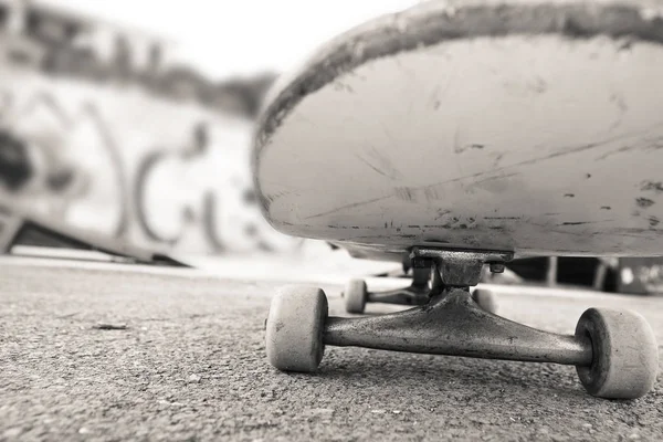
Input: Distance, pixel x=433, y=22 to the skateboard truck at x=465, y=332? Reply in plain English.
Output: I'd say 19 cm.
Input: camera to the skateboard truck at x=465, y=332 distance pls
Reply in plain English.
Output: It's 42 cm away.
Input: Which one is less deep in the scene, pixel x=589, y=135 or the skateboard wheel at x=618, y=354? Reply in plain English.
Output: Pixel x=589, y=135.
